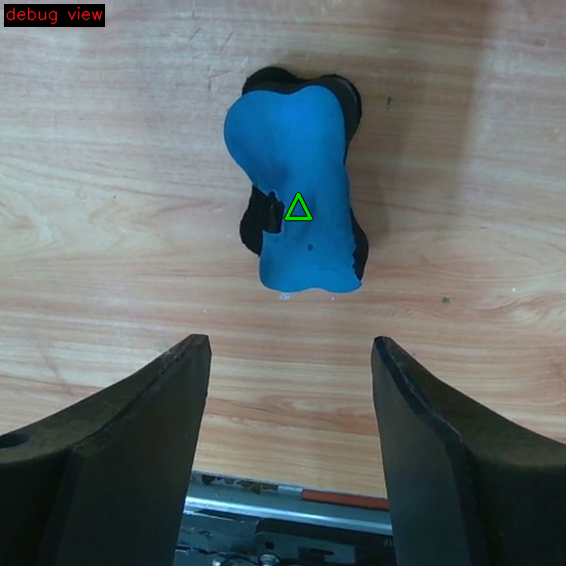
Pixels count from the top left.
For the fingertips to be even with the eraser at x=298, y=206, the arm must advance 38mm.
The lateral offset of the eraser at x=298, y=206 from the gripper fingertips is 2mm to the right.
